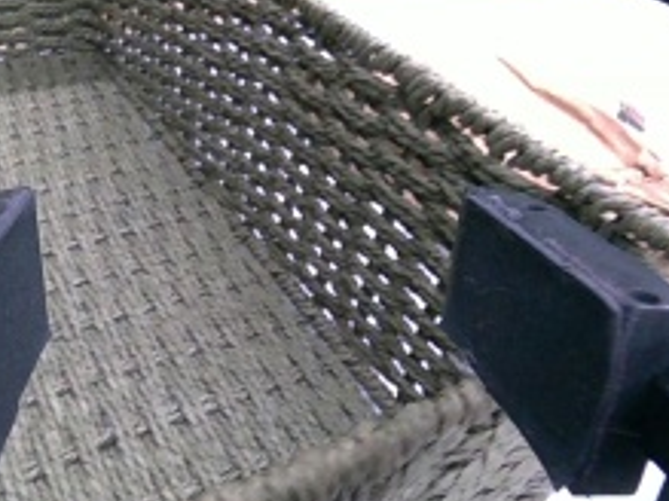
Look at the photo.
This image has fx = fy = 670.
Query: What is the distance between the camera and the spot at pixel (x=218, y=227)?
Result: 30.4cm
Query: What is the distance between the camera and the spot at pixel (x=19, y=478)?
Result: 19.0cm
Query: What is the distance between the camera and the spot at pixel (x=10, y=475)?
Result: 19.0cm
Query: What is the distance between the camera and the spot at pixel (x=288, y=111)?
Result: 24.9cm
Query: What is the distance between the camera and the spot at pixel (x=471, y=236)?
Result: 10.9cm
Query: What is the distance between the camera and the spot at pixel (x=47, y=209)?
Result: 29.1cm
